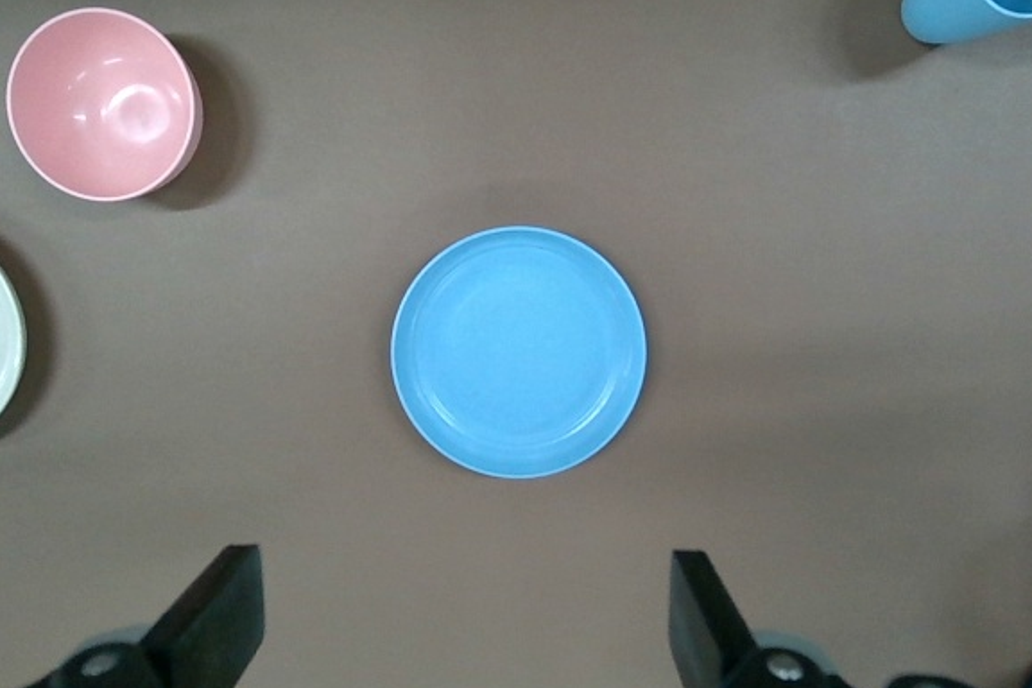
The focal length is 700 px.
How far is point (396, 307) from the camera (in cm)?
56.0
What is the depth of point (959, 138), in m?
0.54
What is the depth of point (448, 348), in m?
0.56
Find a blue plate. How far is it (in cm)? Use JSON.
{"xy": [518, 352], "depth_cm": 55.7}
